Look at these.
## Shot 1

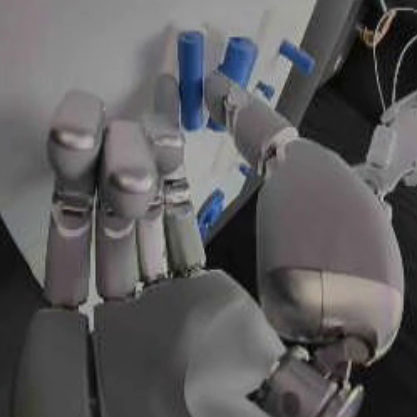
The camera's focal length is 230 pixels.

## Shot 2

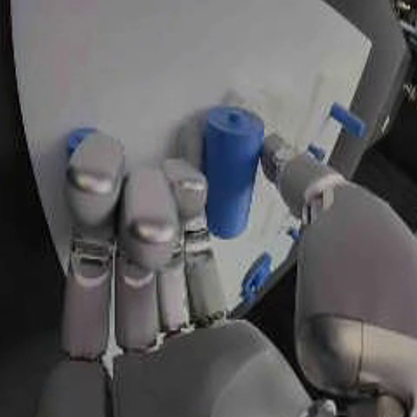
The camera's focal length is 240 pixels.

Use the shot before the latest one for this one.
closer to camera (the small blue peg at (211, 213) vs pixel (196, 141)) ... Pixel (196, 141)
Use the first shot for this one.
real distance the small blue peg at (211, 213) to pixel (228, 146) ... 0.101 meters
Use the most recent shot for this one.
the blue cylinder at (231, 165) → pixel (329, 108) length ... 0.181 meters
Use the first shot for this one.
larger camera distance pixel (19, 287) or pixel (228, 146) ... Pixel (228, 146)
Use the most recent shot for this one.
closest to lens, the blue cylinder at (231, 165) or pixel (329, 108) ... The blue cylinder at (231, 165)
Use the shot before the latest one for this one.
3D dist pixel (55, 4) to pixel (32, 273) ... 0.157 meters
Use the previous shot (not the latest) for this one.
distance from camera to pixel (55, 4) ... 0.061 meters
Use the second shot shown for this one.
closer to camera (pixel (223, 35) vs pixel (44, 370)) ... Pixel (223, 35)
